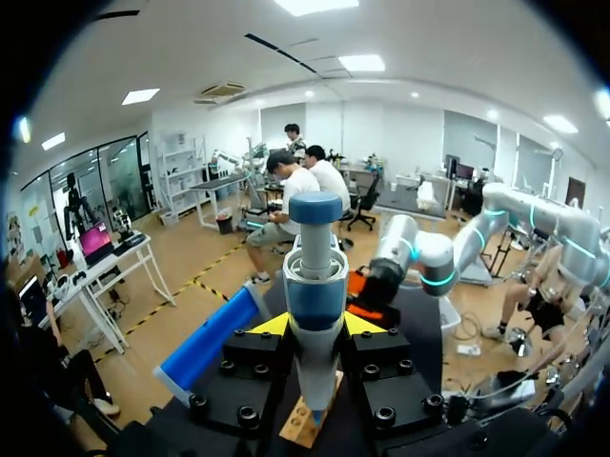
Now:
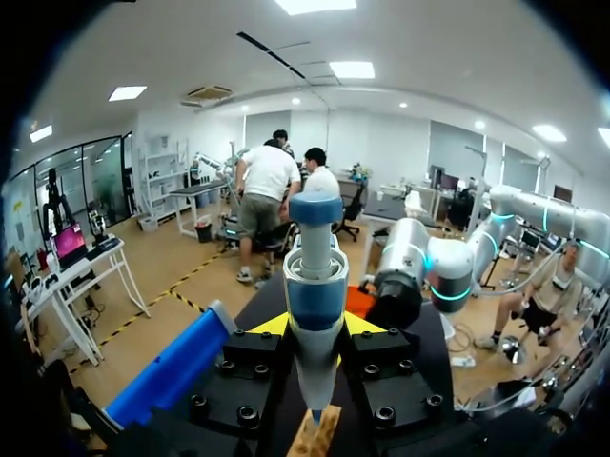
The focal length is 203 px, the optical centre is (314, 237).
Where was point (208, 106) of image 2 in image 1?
[222, 102]
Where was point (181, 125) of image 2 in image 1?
[196, 122]
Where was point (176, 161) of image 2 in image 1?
[194, 157]
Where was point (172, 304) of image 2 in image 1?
[195, 293]
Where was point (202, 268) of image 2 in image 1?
[224, 258]
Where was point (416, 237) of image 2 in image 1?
[406, 232]
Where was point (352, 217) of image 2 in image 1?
[368, 207]
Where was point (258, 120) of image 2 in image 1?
[273, 113]
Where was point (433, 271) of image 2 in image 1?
[419, 261]
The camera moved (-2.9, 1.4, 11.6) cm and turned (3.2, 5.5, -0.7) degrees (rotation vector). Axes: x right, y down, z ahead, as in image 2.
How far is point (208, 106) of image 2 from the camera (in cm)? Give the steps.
In image 1: (222, 102)
Lens distortion: too large to triangulate
Depth by eye ~ 355.4 cm
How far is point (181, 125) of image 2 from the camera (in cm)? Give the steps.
In image 1: (196, 122)
Lens distortion: too large to triangulate
Depth by eye ~ 352.2 cm
